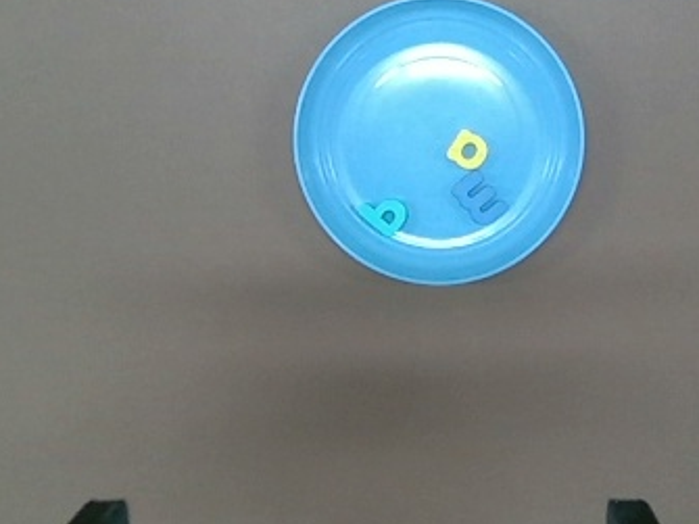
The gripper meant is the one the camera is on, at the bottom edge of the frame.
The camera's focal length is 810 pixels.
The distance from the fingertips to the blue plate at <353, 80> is 42.6 cm.
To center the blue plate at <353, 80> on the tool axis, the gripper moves 3.7 cm left and 11.8 cm up.
